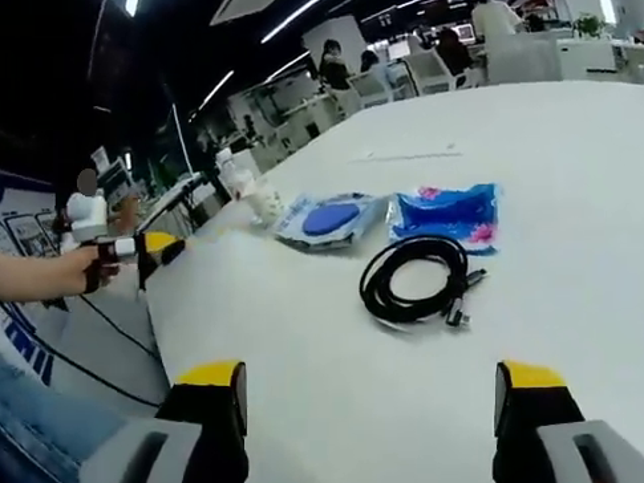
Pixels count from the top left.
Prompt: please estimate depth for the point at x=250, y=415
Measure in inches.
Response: 8.9in, roughly.

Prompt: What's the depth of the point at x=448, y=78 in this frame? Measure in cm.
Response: 210.9cm, roughly.

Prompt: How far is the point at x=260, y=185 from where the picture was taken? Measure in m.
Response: 0.569m or so.

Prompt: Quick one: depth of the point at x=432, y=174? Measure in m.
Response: About 0.421m from the camera.

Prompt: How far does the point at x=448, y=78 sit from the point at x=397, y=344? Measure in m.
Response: Around 2.713m, point to point.

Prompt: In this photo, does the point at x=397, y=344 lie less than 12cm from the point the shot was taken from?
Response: nope

